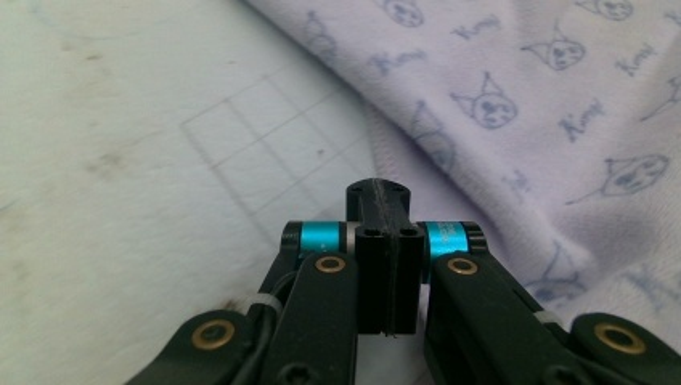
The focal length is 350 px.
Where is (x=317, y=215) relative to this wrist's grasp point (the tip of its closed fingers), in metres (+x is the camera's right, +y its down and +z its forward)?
(-0.018, 0.000, 0.005)

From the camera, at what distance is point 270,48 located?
0.154 m

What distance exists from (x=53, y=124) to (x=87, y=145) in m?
0.018

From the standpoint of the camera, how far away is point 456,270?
0.234 feet

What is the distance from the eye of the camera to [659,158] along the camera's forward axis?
13.9cm

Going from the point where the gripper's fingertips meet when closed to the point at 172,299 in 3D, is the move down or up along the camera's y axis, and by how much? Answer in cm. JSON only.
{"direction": "down", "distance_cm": 2.5}

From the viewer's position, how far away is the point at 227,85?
14.3cm

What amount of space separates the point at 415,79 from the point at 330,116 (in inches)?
1.55

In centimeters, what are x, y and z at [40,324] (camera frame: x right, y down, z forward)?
(-8.7, 3.8, 10.0)

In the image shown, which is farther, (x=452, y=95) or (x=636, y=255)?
(x=452, y=95)

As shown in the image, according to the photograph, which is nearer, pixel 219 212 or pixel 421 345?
pixel 421 345

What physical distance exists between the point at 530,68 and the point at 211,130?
142 mm

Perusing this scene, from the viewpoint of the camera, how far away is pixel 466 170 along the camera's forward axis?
0.128 metres

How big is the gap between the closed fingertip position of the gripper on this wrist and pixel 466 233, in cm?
3.7

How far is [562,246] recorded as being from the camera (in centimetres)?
11.8

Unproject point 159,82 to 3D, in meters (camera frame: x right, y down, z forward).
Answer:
(-0.074, -0.045, 0.142)

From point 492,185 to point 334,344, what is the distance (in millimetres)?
95

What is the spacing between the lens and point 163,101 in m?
0.138

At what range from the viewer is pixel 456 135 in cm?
13.3

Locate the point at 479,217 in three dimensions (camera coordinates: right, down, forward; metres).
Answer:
(0.049, 0.009, 0.123)

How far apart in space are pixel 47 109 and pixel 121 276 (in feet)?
0.256

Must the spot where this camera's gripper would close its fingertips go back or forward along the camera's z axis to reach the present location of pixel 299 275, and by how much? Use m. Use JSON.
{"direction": "back", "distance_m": 0.044}

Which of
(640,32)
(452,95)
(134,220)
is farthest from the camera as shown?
(640,32)

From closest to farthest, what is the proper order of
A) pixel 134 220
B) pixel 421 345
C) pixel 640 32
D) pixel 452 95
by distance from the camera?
1. pixel 421 345
2. pixel 134 220
3. pixel 452 95
4. pixel 640 32

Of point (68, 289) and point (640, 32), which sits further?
point (640, 32)

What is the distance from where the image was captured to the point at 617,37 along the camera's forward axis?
17.1 cm
